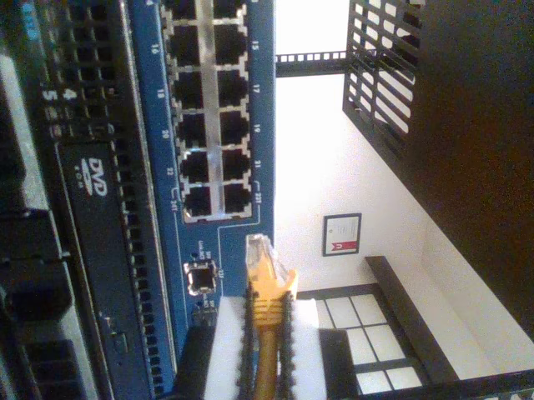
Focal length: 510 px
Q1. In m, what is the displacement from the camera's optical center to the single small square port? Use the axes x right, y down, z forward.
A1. -0.029, 0.032, 0.202

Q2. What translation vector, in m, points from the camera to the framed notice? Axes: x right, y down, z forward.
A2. 0.480, 0.254, 3.524

